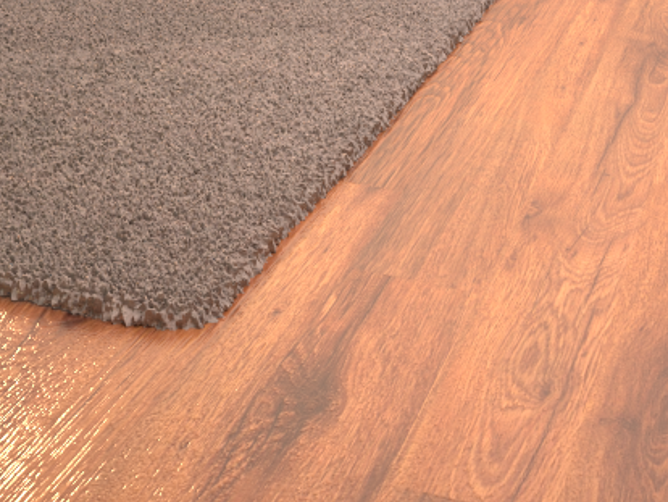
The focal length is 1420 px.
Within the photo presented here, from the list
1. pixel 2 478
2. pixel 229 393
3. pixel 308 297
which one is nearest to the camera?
pixel 2 478

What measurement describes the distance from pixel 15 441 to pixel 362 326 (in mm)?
330

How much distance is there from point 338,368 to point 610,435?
9.0 inches

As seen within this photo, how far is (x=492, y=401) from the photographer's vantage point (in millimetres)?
1135

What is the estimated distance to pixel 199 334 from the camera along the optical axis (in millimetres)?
1201

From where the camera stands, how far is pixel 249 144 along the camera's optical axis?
1557 mm

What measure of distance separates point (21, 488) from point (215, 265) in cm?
35

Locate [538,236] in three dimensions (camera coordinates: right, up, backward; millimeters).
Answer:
(208, 15, -1443)

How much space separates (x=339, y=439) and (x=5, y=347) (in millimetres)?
288

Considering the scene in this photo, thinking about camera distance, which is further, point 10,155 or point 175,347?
point 10,155

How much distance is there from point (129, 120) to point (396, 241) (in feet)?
1.18

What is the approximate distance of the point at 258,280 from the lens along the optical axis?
130cm

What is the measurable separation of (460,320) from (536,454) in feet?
0.71

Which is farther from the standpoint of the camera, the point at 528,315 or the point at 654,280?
the point at 654,280

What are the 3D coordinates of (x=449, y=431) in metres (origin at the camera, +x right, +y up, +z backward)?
(0.09, -0.14, -1.09)

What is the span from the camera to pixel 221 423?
108cm

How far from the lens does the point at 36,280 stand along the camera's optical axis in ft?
4.03

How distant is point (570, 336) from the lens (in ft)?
4.10

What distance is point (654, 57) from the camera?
2.07m

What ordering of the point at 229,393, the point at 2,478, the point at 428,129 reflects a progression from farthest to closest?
1. the point at 428,129
2. the point at 229,393
3. the point at 2,478

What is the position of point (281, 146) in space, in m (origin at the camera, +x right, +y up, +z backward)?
(-0.06, 0.11, -1.55)

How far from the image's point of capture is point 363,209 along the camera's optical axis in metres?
1.47

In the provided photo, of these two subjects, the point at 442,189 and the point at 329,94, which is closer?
the point at 442,189
